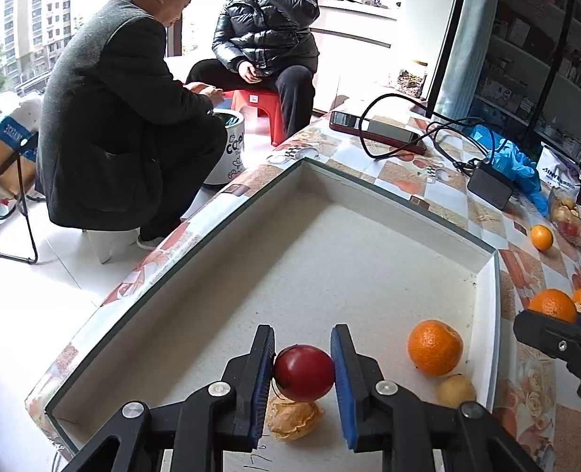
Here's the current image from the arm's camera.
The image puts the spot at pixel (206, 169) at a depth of 31.3 inches.
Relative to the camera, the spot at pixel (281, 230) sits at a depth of 9.5 inches.
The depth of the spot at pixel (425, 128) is 20.0 inches.
